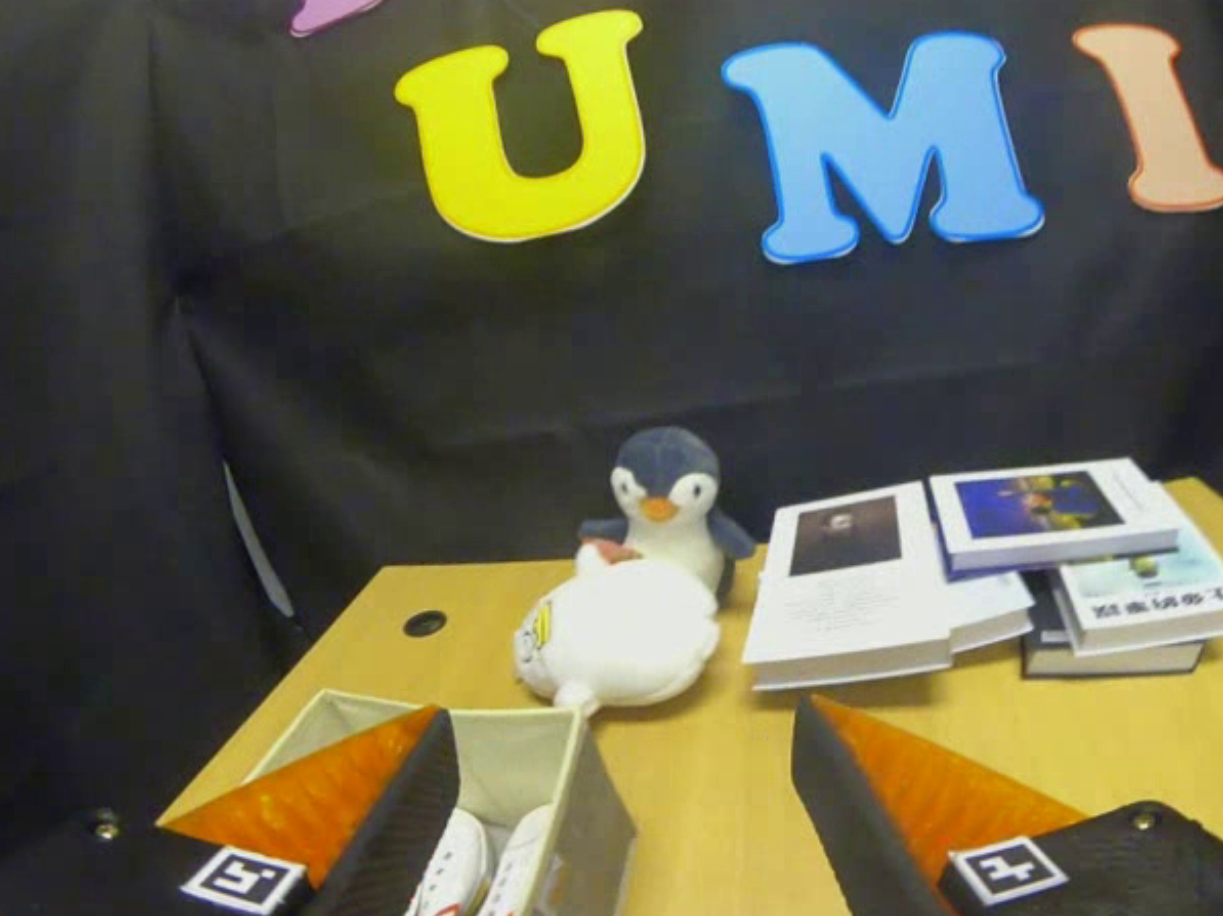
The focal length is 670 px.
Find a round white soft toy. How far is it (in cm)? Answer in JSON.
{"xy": [617, 636], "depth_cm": 54.7}
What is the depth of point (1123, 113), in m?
0.574
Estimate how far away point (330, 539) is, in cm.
103.6
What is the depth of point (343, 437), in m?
0.971
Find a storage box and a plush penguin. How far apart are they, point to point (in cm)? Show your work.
Storage box: at (527, 748), depth ≈ 37.8 cm
Plush penguin: at (672, 527), depth ≈ 65.1 cm
Gap across the image ≈ 16.7 cm
Depth gap = 65.1 − 37.8 = 27.3 cm
Straight-line distance = √(gap across the image² + depth gap²) = √(16.7² + 27.3²) = 32.0 cm
